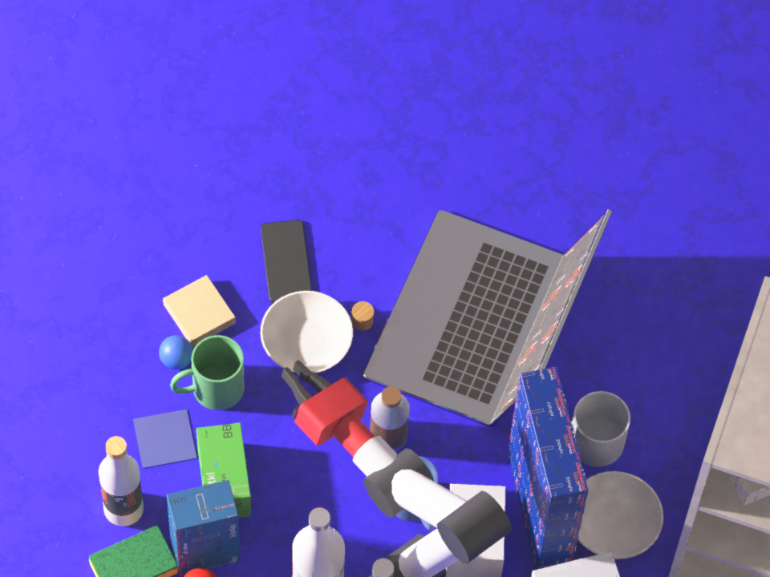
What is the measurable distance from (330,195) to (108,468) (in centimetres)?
67.2

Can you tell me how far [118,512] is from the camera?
4.557m

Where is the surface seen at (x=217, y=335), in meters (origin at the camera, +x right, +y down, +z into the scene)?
(-0.256, 0.072, 4.642)

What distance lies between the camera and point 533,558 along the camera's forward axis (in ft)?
15.050

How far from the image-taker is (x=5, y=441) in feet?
15.295

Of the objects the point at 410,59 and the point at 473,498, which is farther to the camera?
the point at 410,59

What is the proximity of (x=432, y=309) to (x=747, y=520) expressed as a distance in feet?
2.336

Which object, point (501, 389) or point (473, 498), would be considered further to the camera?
point (501, 389)

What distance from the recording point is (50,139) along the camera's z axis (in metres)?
4.910

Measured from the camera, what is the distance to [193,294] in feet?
15.626

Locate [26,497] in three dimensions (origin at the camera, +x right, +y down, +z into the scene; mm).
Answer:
(-547, 319, 4621)

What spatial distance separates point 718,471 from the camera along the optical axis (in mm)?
4333

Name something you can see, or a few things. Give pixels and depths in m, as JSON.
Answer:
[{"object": "bottle", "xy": [318, 548], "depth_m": 4.347}, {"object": "mug", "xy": [601, 428], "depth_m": 4.697}]

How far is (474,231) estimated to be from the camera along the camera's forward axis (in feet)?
15.882

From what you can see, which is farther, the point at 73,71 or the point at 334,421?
the point at 73,71

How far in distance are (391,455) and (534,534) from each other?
34.1 centimetres

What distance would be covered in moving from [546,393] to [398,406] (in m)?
0.271

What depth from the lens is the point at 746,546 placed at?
14.576 feet
